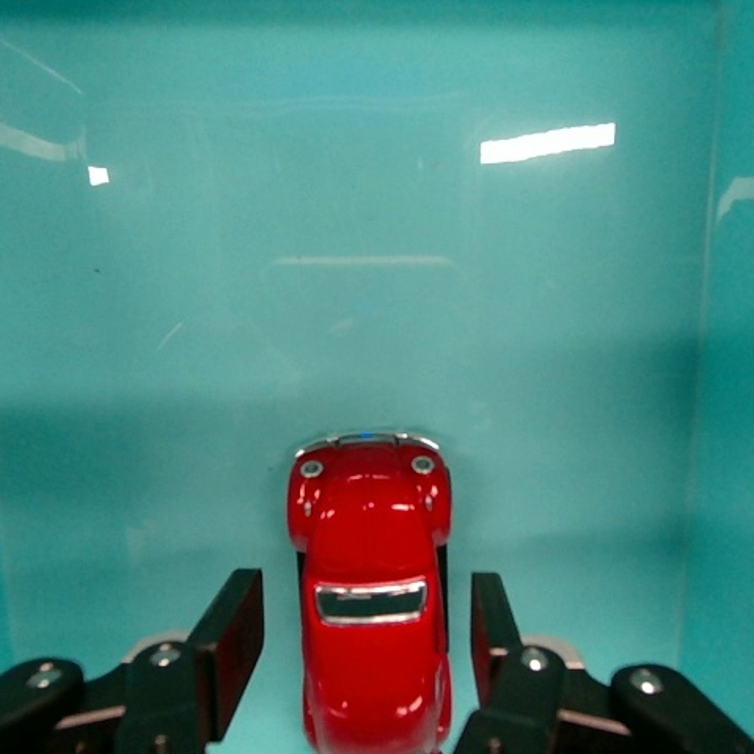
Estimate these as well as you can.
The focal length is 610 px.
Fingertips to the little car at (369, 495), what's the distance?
roughly 29 mm
